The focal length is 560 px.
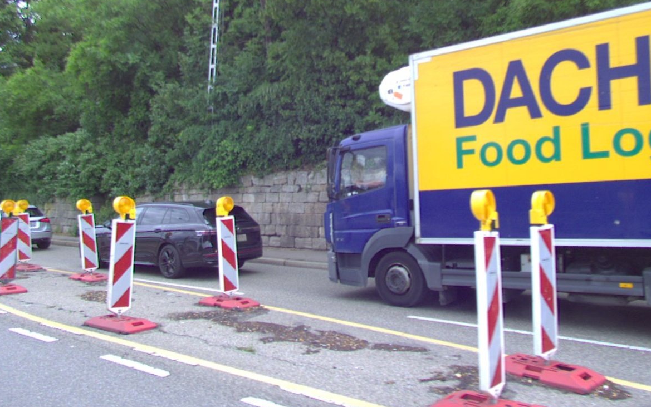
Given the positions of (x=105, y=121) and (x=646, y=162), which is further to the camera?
(x=105, y=121)

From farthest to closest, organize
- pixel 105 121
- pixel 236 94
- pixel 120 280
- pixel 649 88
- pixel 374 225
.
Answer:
pixel 105 121 > pixel 236 94 > pixel 120 280 > pixel 374 225 > pixel 649 88

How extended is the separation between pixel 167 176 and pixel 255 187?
462 cm

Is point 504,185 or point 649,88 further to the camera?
point 504,185

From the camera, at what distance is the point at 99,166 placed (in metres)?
20.4

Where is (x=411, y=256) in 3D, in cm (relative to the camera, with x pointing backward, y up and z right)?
(-765, -71, 118)

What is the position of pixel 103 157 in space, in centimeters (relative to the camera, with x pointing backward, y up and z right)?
(-2074, 166, -833)

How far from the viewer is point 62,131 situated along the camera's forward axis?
77.9 feet

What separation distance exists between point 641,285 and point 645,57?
232 cm

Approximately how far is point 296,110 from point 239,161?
2.27m

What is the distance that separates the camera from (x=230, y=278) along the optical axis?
35.0 feet

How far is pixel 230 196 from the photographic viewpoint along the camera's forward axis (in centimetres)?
1612

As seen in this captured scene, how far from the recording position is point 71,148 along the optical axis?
69.0 feet

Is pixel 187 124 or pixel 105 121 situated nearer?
pixel 187 124

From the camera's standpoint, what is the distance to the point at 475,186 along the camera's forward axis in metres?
3.79

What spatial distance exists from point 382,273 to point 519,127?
9.08ft

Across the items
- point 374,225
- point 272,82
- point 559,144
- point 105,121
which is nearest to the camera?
point 559,144

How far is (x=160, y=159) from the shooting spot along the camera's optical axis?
18937 millimetres

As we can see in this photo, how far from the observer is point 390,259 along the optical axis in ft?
25.6

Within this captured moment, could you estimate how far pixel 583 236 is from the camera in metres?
6.06

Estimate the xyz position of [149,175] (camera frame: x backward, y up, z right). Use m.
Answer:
(-18.41, 0.93, -5.86)

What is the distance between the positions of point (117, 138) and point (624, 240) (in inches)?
715

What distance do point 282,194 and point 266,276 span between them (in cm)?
428
